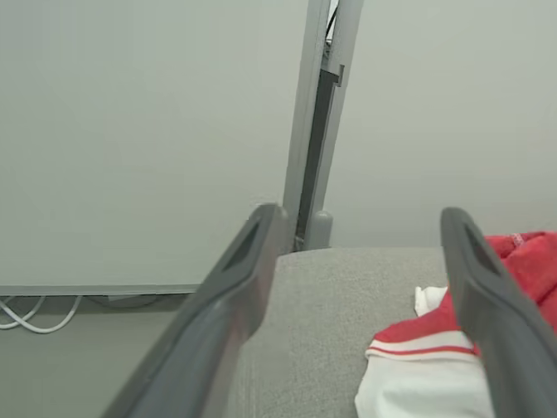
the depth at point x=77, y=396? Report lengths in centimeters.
69 cm
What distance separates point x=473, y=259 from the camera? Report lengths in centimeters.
8 cm
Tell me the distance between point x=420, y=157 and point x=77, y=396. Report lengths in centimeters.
68 cm
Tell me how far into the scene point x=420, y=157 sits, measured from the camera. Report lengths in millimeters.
720 mm
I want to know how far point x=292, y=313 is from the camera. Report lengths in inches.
14 in
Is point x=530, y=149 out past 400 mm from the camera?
Yes
